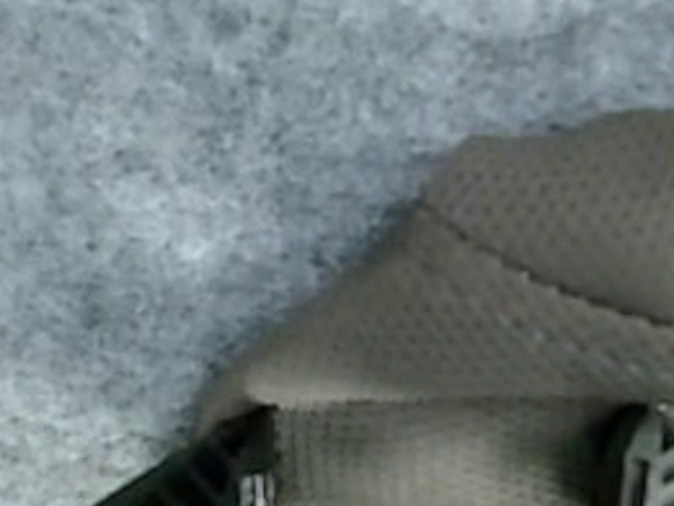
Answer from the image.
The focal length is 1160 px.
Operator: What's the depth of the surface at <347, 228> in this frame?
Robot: Roughly 96mm.
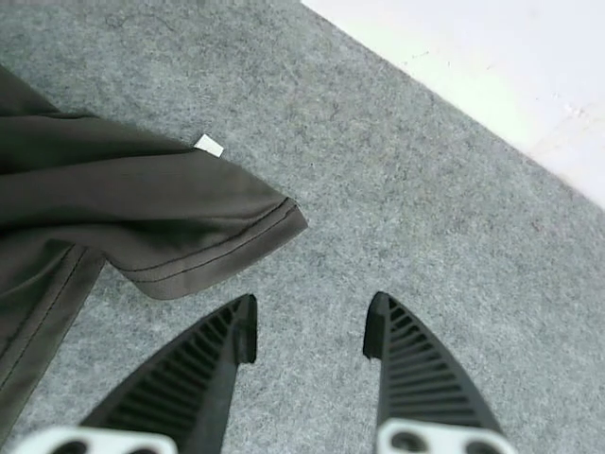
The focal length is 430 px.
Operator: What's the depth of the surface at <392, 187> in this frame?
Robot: Roughly 285mm.
